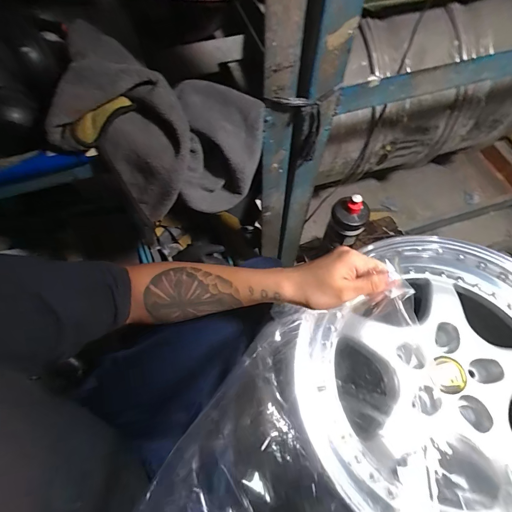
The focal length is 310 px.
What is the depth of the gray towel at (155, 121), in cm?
39.0
